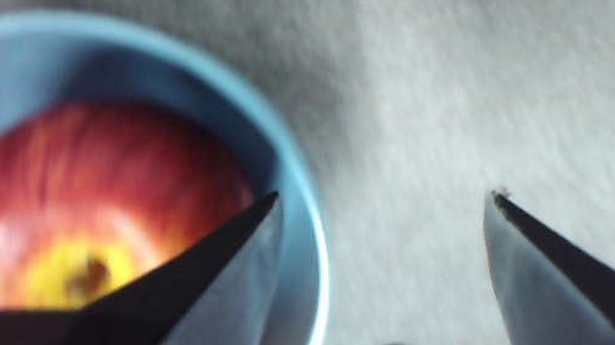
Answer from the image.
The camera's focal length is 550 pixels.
Lateral offset direction of the bowl @ (298, 212) relative to the TCP: left or right?
From what I can see, left.
As seen by the hand camera, should the hand move up or down to line up on the bowl @ (298, 212)?
In the picture, down.
Quick one: fingertip distance to the apple @ (98, 198)?
The apple @ (98, 198) is 65 mm away.
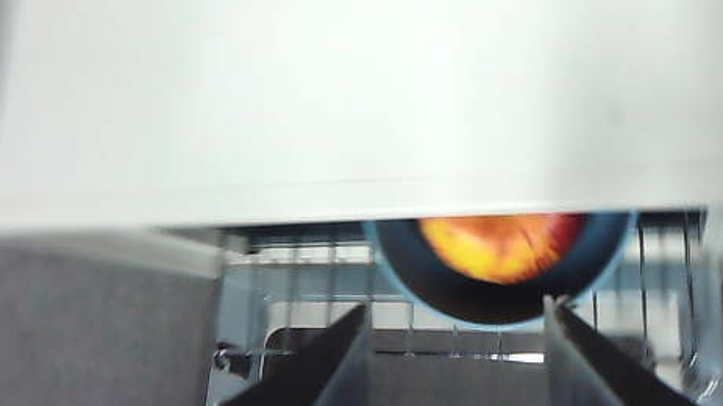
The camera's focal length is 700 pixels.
Lateral offset direction of the apple @ (498, 244) relative to the TCP: left or right?
From what I can see, right.
Quick one: fingertip distance to the bowl @ (492, 303)?
The bowl @ (492, 303) is 169 mm away.
